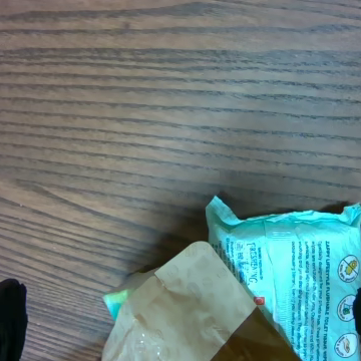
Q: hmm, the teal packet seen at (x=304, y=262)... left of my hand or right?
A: right
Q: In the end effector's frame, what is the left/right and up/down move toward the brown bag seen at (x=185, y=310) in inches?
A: left: 0.3 / down: 1.6
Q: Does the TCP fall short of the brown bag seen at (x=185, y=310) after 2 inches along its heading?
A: no
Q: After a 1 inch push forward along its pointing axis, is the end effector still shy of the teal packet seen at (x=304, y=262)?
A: yes
